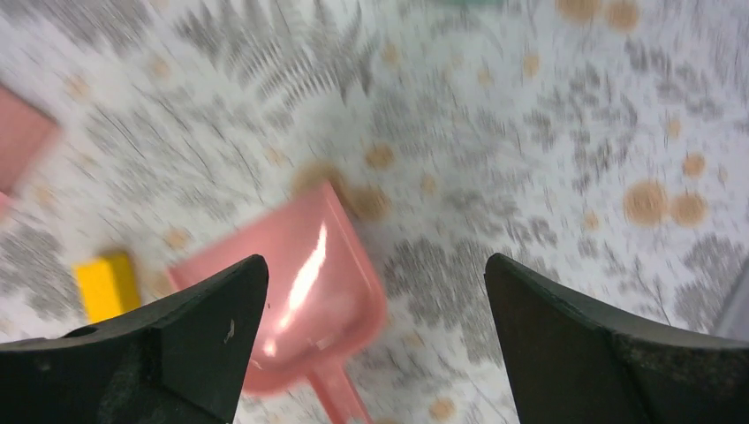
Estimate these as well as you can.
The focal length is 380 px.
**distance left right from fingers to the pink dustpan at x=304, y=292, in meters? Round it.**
Maybe 0.06 meters left.

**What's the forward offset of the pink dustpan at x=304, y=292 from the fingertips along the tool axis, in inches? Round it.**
About 3 inches, forward only.

